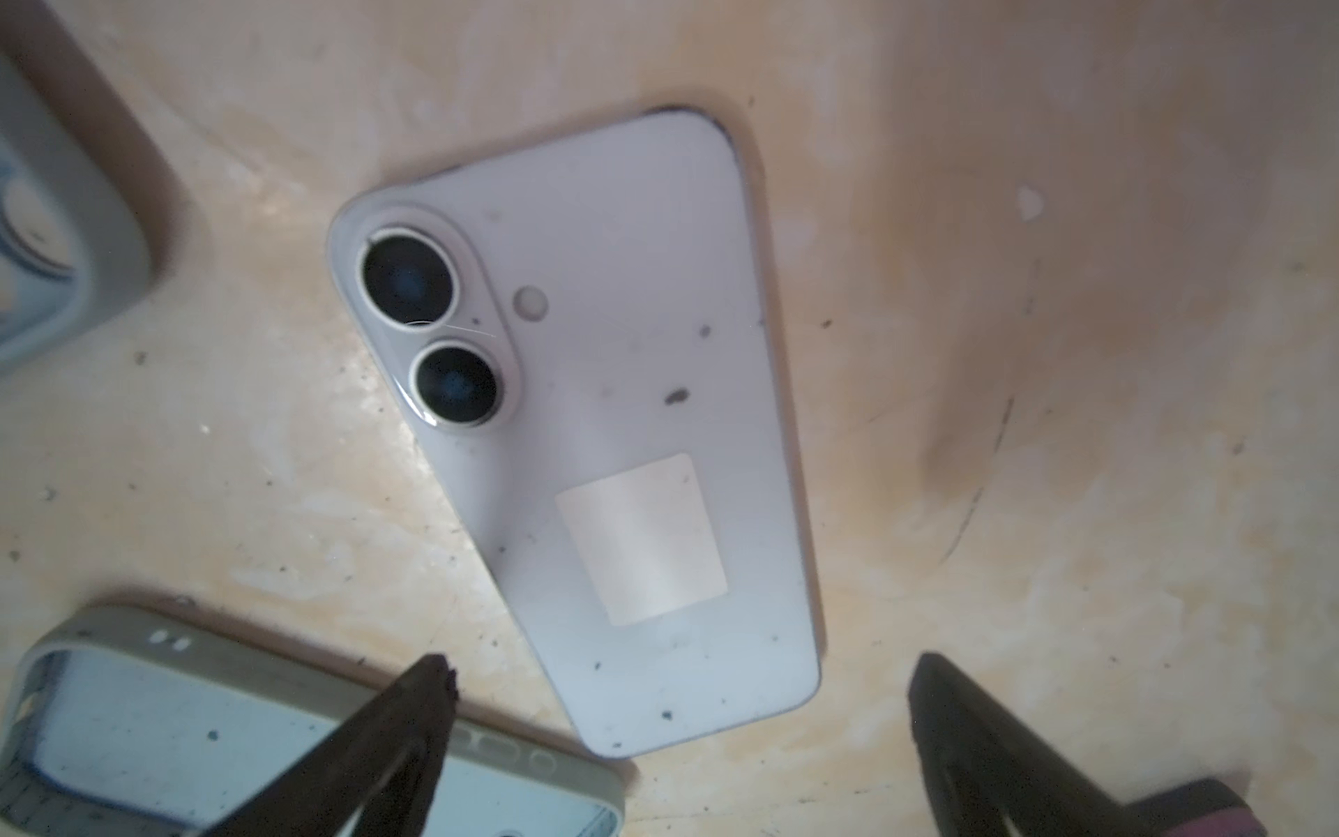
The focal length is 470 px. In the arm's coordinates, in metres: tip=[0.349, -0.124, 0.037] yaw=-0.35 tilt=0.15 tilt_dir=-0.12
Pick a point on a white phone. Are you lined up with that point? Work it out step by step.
White phone: pixel (546, 280)
Going straight down, the gripper lands at: (661, 595)
Error right in the picture ≈ -0.019 m
Error up in the picture ≈ 0.071 m
Picture right, in the arm's axes = (cos(yaw), sin(yaw)) = (cos(-0.35), sin(-0.35)) = (0.939, -0.343)
Picture up, in the arm's axes = (-sin(yaw), cos(yaw)) = (0.343, 0.939)
Move = error right * picture right + error up * picture up = -0.019 * (0.939, -0.343) + 0.071 * (0.343, 0.939) = (0.007, 0.073) m
Target = tip + move = (0.349, -0.124) + (0.007, 0.073) = (0.356, -0.051) m
Distance to move = sqrt(0.007^2 + 0.073^2) = 0.073 m
Lined up (within 0.02 m)? 0.073 >= 0.02, so no
